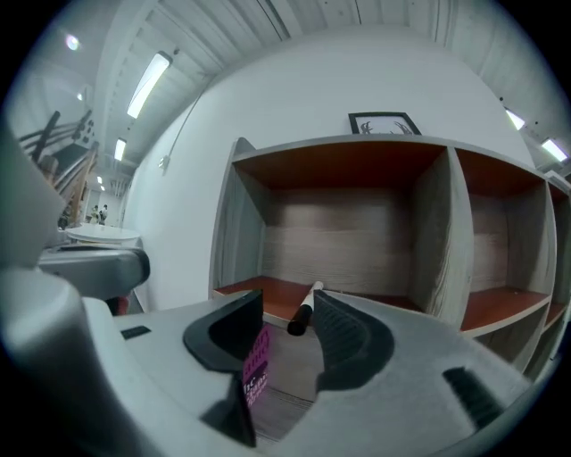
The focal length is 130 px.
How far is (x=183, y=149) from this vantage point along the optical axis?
66.8 centimetres

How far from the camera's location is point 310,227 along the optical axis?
27.0cm

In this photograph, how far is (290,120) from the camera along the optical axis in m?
0.351

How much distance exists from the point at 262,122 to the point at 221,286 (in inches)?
19.72

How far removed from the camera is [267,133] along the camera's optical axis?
1.240 feet

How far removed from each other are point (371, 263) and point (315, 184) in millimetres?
186

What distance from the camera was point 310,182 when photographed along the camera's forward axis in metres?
0.253

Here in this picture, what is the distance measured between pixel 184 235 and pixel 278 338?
0.530 metres

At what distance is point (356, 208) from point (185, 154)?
925 mm

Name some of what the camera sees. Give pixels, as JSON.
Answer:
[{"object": "marker", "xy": [306, 309]}]

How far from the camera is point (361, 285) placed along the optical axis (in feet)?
0.710

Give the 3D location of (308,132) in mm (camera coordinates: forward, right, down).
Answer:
(318, 57, -249)

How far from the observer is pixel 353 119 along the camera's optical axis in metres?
0.257

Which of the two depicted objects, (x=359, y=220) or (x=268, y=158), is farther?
(x=359, y=220)

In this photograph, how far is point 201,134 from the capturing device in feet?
1.948

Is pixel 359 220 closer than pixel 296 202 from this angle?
Yes

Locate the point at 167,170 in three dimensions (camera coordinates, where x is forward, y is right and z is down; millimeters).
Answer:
(733, -861, -387)

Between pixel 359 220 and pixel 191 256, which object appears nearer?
pixel 359 220
